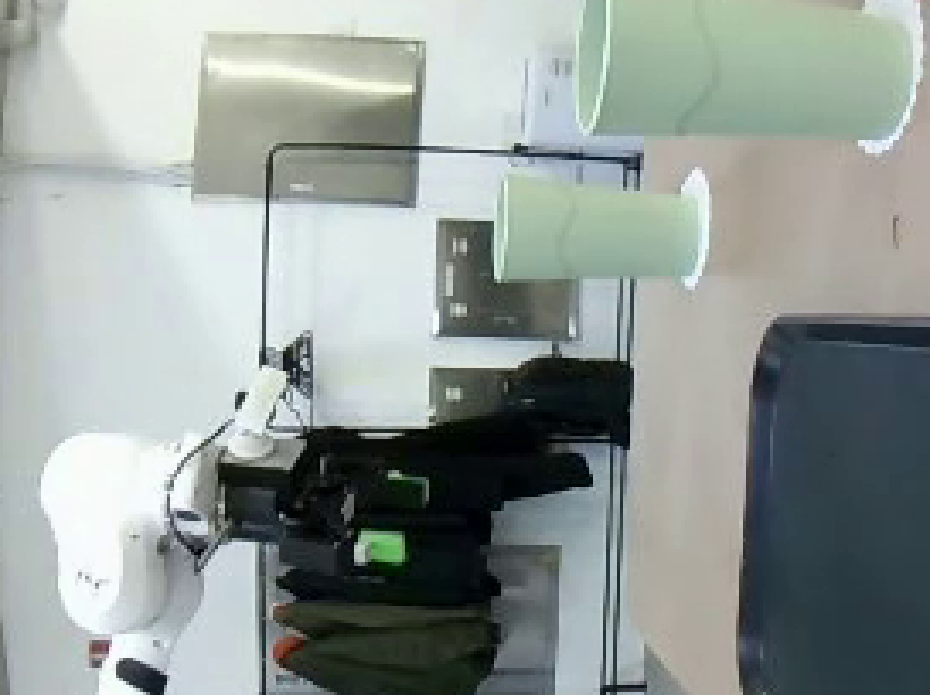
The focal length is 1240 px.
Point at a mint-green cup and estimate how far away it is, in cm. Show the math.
Position in the image: (556, 229)
Opposite edges: (600, 276), (602, 187)
Span in pixels = sqrt((602 - 600)^2 + (276 - 187)^2) = 89 px
True span: about 6.8 cm
Distance from the camera = focal length * true span / span in pixels = 1240 * 6.8 / 89 = 94.7 cm
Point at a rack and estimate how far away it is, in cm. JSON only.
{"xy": [618, 689], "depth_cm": 468.1}
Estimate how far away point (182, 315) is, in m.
4.039
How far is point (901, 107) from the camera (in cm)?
59.2
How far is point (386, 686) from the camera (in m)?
4.239
